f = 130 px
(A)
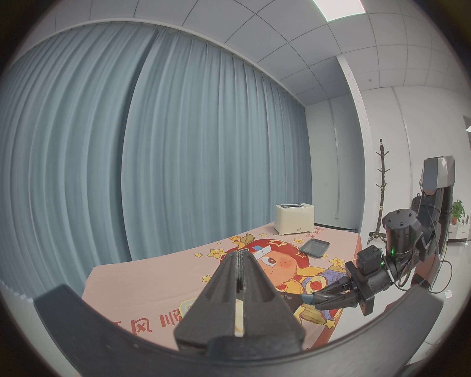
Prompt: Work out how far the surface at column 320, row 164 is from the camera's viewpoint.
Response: about 2.45 meters

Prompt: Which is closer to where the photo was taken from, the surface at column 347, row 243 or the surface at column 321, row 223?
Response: the surface at column 347, row 243

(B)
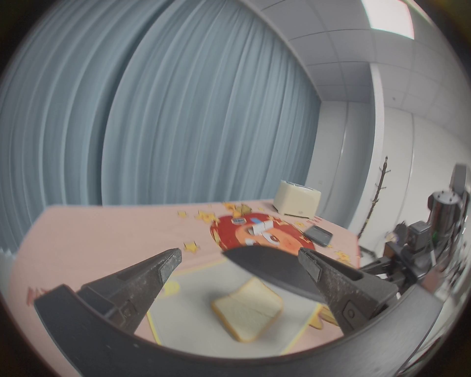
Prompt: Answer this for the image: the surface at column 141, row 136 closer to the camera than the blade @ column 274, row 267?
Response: no

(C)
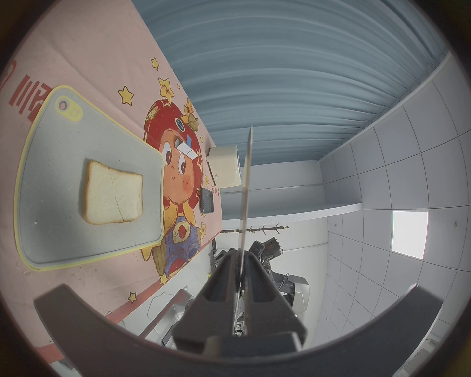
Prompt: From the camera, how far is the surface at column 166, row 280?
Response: about 0.22 meters

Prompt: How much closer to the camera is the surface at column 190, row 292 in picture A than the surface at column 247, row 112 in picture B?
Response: 0.82 meters

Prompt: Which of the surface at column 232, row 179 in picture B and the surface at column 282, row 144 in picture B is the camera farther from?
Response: the surface at column 282, row 144 in picture B

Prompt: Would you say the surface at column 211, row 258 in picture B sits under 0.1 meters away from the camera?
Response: no

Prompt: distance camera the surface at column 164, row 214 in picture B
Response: about 0.36 meters

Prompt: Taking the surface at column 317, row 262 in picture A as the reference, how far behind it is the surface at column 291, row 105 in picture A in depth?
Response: about 1.73 meters

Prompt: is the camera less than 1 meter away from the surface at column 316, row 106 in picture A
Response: no

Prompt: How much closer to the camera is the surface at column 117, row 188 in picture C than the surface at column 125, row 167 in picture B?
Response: 0.48 meters

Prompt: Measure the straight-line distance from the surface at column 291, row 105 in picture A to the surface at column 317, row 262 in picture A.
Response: about 2.70 meters

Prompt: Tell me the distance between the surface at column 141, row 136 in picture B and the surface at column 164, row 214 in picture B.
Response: about 0.58 meters

